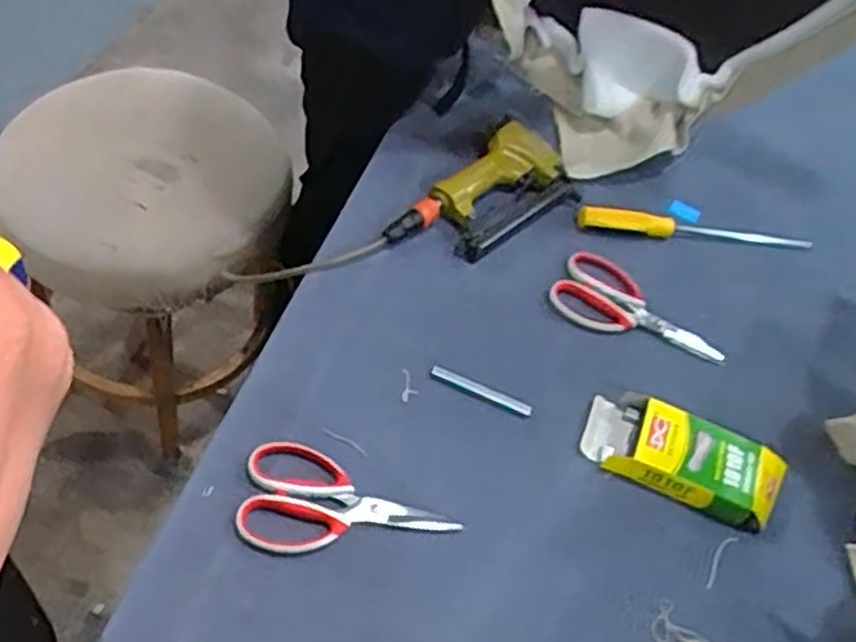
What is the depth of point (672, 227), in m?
0.932
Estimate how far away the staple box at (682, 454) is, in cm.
75.5
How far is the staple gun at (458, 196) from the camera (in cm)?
93.6
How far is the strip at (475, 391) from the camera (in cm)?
79.1
